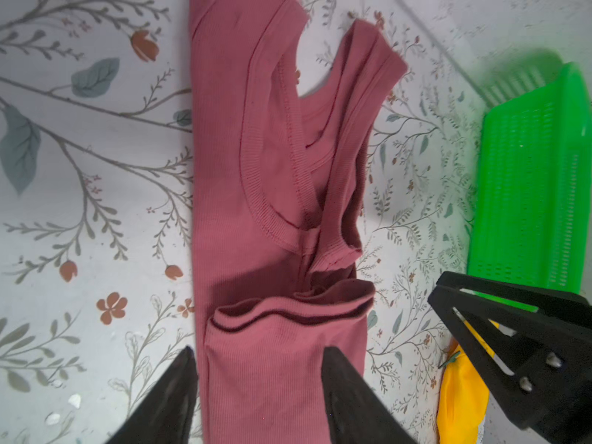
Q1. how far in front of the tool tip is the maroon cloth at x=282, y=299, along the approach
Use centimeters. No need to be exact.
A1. 7 cm

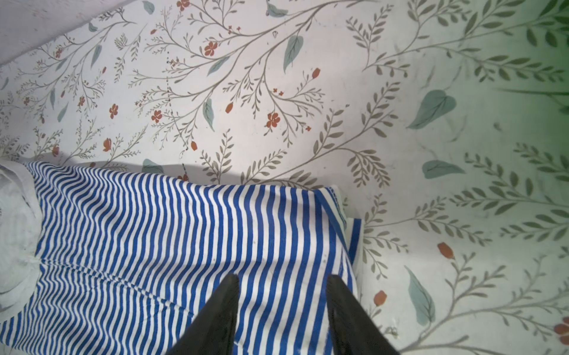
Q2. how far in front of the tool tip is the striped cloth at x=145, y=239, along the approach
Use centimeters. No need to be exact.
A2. 9 cm

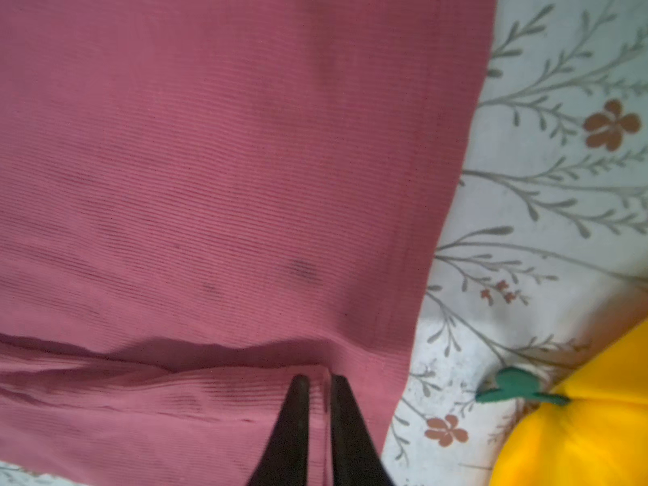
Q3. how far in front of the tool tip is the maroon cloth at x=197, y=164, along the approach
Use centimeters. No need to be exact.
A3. 3 cm

